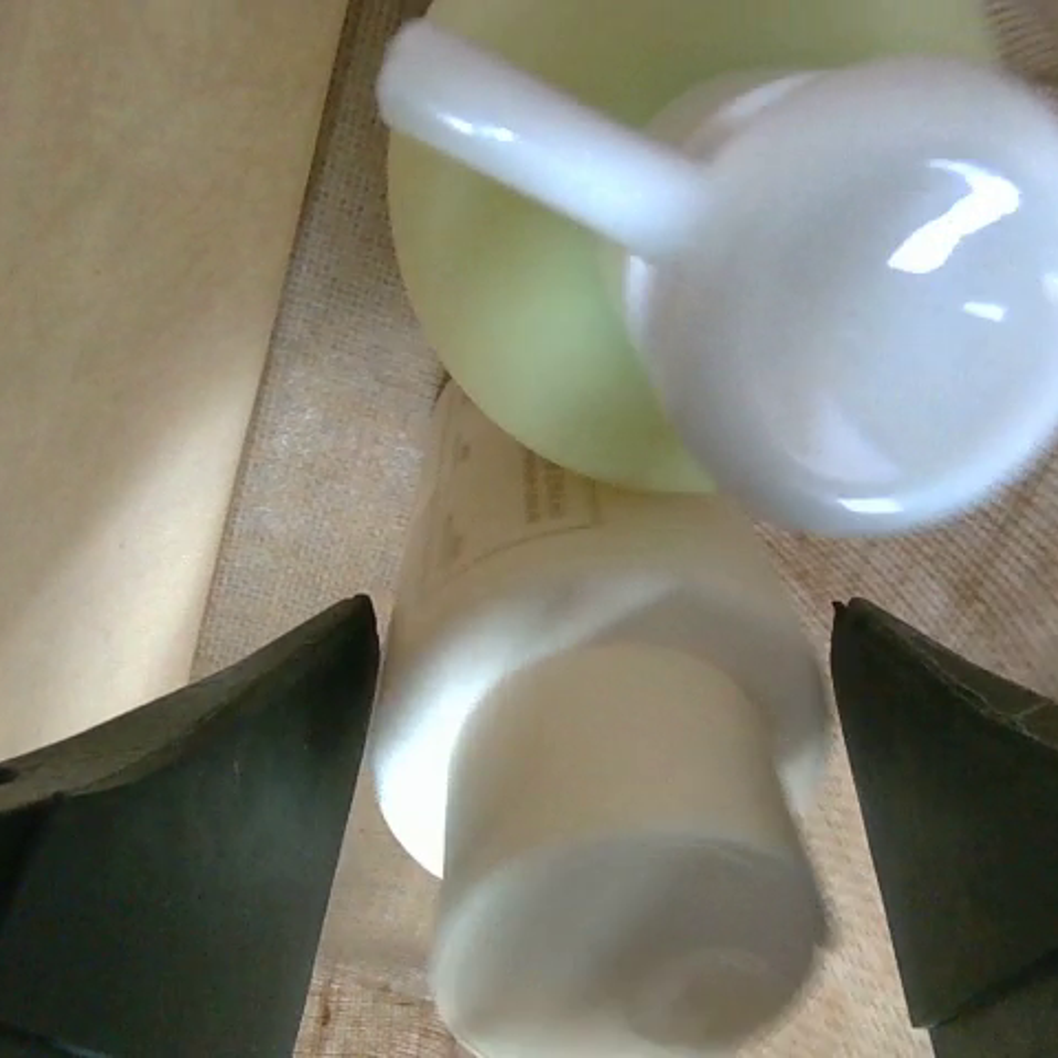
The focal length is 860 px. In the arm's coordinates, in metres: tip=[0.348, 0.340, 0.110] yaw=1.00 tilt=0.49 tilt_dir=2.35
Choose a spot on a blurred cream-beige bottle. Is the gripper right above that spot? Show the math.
Blurred cream-beige bottle: at (613, 838)
Going straight down, the gripper lands at: (602, 629)
Gap right in the image: about -0.006 m
Gap up in the image: about 0.013 m (measured in the arm's xy plane; from this camera angle, the point appears below the landing spot)
Image right, in the arm's axes = (cos(yaw), sin(yaw)) = (cos(1.00), sin(1.00)) = (0.540, 0.841)
Image up, in the arm's axes = (-sin(yaw), cos(yaw)) = (-0.841, 0.540)
Move = gap right * image right + gap up * image up = -0.006 * (0.540, 0.841) + 0.013 * (-0.841, 0.540) = (-0.014, 0.002) m
Target = tip + move = (0.348, 0.340) + (-0.014, 0.002) = (0.334, 0.342) m
Distance to move = sqrt((-0.014)^2 + 0.002^2) = 0.014 m
Lined up (within 0.02 m)? 0.014 < 0.02, so yes
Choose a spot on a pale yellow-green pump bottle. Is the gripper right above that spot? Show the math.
Pale yellow-green pump bottle: at (549, 329)
Going straight down, the gripper lands at: (602, 629)
Gap right in the image: about -0.009 m
Gap up in the image: about 0.056 m
Image right, in the arm's axes = (cos(yaw), sin(yaw)) = (cos(1.00), sin(1.00)) = (0.540, 0.841)
Image up, in the arm's axes = (-sin(yaw), cos(yaw)) = (-0.841, 0.540)
Move = gap right * image right + gap up * image up = -0.009 * (0.540, 0.841) + 0.056 * (-0.841, 0.540) = (-0.052, 0.023) m
Target = tip + move = (0.348, 0.340) + (-0.052, 0.023) = (0.296, 0.363) m
Distance to move = sqrt((-0.052)^2 + 0.023^2) = 0.057 m
Lined up (within 0.02 m)? 0.057 >= 0.02, so no
